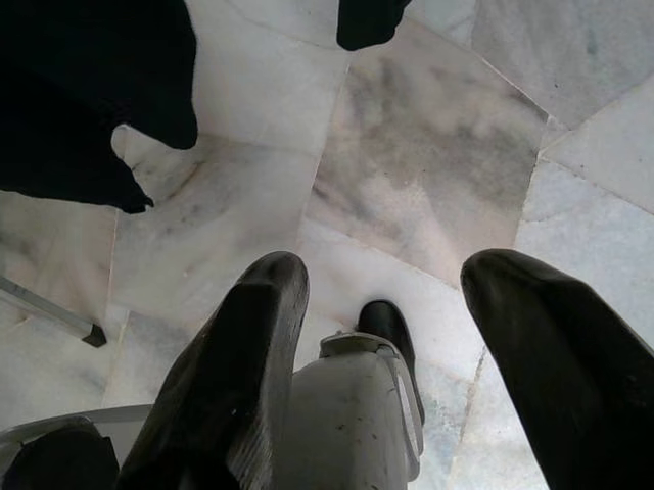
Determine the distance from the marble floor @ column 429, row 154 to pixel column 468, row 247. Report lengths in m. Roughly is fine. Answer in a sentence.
The marble floor @ column 429, row 154 and pixel column 468, row 247 sit about 0.15 m from each other.
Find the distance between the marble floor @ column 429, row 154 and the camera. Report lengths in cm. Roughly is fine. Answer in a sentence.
In camera coordinates, the marble floor @ column 429, row 154 has a depth of 62 cm.
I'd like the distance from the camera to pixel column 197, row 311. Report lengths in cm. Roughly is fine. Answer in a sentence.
The depth of pixel column 197, row 311 is 65 cm.
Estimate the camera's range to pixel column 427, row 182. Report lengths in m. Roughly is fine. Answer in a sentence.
Pixel column 427, row 182 sits 0.61 m from the camera.
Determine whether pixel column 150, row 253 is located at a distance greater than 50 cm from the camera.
Yep.
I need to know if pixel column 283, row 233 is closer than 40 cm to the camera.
Nope.
